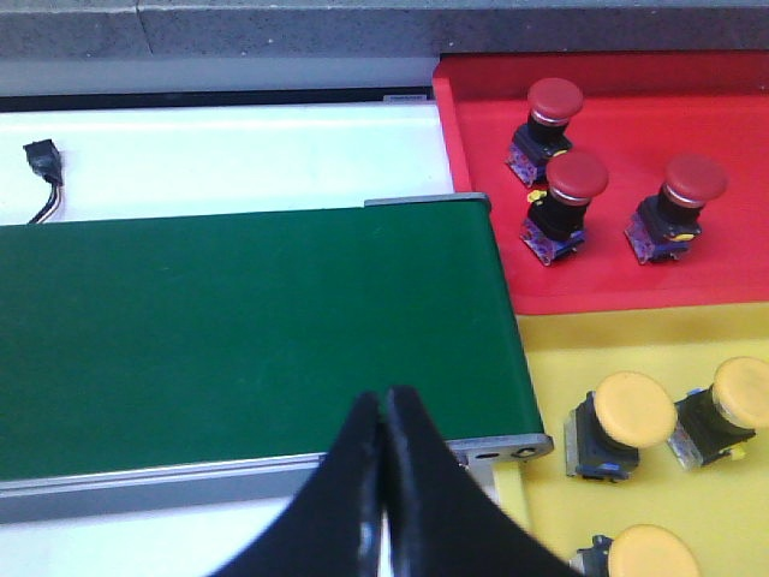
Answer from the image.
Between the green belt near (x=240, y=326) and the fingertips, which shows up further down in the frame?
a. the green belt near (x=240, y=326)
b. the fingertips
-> b. the fingertips
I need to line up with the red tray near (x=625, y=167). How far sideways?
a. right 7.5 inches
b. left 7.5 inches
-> a. right 7.5 inches
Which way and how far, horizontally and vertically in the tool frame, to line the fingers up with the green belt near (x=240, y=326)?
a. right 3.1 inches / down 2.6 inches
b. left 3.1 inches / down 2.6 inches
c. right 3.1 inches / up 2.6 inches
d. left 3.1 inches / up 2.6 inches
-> b. left 3.1 inches / down 2.6 inches
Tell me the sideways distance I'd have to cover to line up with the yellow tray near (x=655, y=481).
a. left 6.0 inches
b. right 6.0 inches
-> b. right 6.0 inches
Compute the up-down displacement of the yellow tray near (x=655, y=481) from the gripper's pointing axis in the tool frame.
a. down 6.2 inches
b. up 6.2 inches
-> a. down 6.2 inches
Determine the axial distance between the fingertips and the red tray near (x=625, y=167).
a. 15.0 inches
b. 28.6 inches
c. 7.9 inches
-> a. 15.0 inches
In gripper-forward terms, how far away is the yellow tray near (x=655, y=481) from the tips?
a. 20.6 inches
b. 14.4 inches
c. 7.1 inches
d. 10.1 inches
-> c. 7.1 inches
